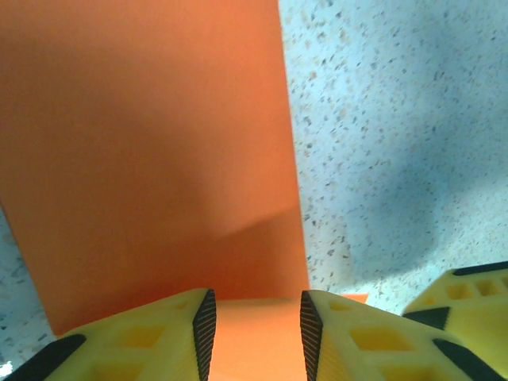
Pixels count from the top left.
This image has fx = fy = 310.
### How much more must the gripper move forward for its fingers to be level with the orange sheet @ (148, 188)?
0.019 metres

### According to the camera on the gripper, do we move up or down to point at the orange sheet @ (148, 188)?
A: down
B: up
B

### Say whether the arm needs to shift left or right to align with the orange sheet @ (148, 188).
A: left
B: right
A

